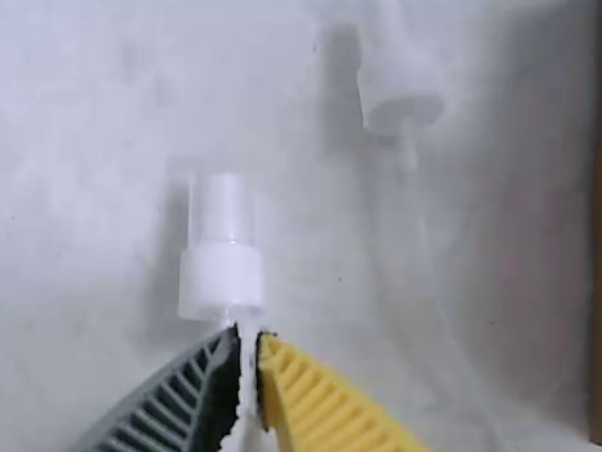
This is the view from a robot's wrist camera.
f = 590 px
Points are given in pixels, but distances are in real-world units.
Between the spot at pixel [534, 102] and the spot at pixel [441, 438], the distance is 11.0 cm.
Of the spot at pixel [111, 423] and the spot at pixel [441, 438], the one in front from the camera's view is the spot at pixel [111, 423].
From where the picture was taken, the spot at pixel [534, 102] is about 19.6 cm away.
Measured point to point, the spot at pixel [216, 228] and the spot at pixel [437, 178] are 7.2 cm apart.
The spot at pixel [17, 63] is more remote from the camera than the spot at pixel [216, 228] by 2.5 cm.
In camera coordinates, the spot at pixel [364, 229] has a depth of 17.7 cm.
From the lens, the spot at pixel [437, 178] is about 18.5 cm away.
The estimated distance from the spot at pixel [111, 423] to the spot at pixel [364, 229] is 10.1 cm.
